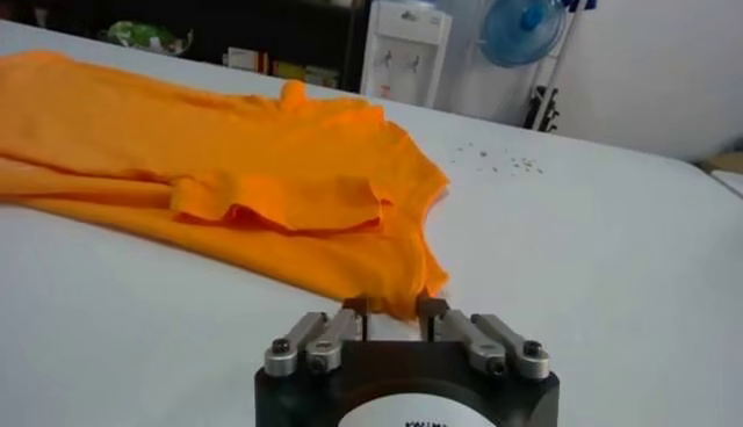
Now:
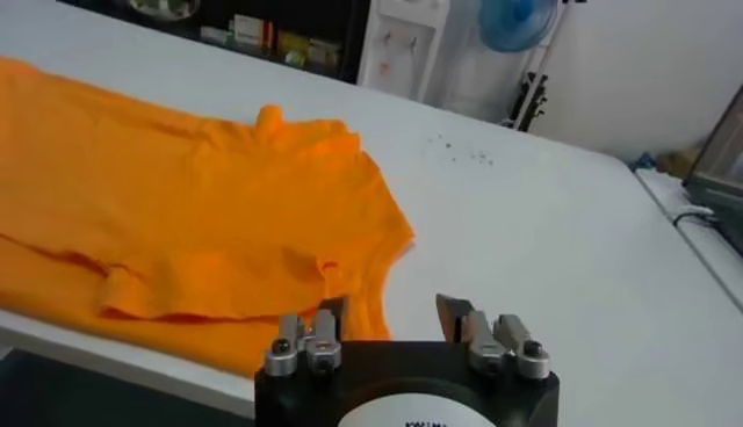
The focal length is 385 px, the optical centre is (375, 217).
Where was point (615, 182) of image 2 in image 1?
[693, 187]
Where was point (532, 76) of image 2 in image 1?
[542, 89]
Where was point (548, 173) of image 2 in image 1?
[611, 179]
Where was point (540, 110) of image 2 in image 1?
[552, 125]
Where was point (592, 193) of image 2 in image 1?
[672, 200]
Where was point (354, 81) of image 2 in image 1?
hidden
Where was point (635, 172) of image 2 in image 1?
[709, 174]
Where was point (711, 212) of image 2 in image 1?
out of view
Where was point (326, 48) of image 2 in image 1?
[323, 75]
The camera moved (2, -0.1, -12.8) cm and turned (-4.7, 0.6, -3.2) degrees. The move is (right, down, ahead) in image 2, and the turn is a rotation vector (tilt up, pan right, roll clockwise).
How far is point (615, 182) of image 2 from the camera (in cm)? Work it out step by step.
Match in image 1: (693, 187)
Lens distortion: small
With the camera's turn undone = (693, 187) rotated by (4.7, -0.6, 3.2) degrees = (691, 173)
Disparity in x = 691 - 615 = 76 px
Pixels from centre = 691 - 375 = 316 px
Depth = (focal length * move right - pixels from centre * move ahead) / disparity = (385 * 2 - 316 * (-12.8)) / 76 = (770 - (-4044.8)) / 76 = 4814.8 / 76 = 63.4 cm
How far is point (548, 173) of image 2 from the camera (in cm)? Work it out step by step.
Match in image 1: (611, 179)
Lens distortion: small
With the camera's turn undone = (611, 179) rotated by (4.7, -0.6, 3.2) degrees = (610, 160)
Disparity in x = 610 - 548 = 62 px
Pixels from centre = 610 - 375 = 235 px
Depth = (focal length * move right - pixels from centre * move ahead) / disparity = (385 * 2 - 235 * (-12.8)) / 62 = (770 - (-3008)) / 62 = 3778 / 62 = 60.9 cm
